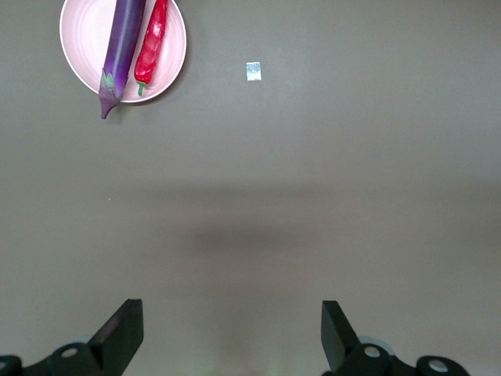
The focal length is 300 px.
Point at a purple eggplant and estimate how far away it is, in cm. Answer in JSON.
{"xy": [108, 95], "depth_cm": 47.2}
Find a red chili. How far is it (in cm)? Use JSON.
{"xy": [146, 62], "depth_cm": 48.6}
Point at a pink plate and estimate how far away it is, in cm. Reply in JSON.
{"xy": [86, 19], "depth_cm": 49.0}
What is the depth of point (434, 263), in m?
0.616
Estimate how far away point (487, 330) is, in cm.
65.6
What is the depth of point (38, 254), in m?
0.583
